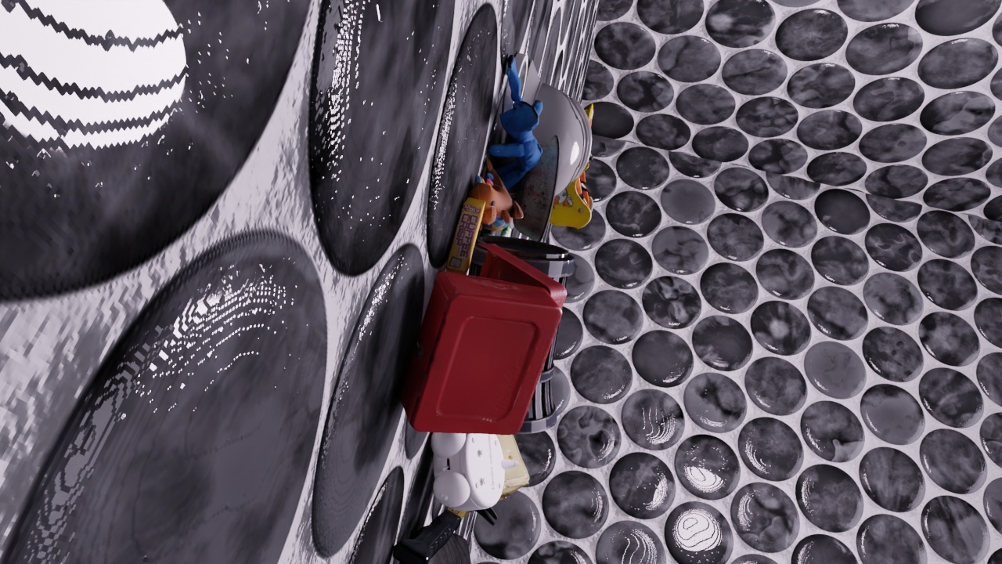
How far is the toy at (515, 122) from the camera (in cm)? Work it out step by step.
Edge pixels: (514, 56), (507, 188)
Physical size: about 16.9 cm
Size in the image = sqrt((514 - 507)^2 + (188 - 56)^2) = 132 px
Focal length: about 720 px
Distance = focal length * physical size / size in the image = 720 * 16.9 / 132 = 92.2 cm
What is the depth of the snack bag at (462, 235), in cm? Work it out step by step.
Edge pixels: (476, 199), (455, 272)
Physical size: about 8.7 cm
Size in the image = sqrt((476 - 455)^2 + (272 - 199)^2) = 76 px
Distance = focal length * physical size / size in the image = 720 * 8.7 / 76 = 82.4 cm
